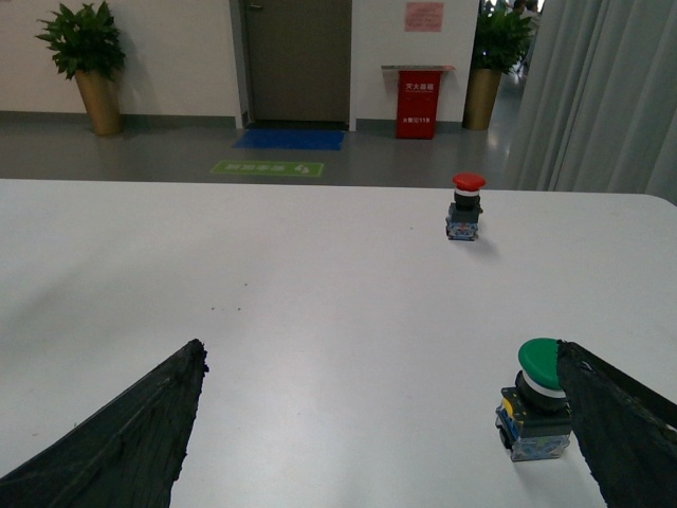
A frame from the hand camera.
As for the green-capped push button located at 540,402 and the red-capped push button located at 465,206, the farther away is the red-capped push button.
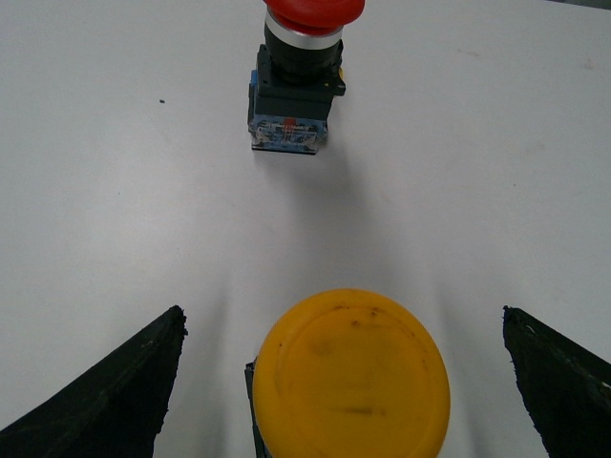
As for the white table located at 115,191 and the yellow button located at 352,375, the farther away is the white table.
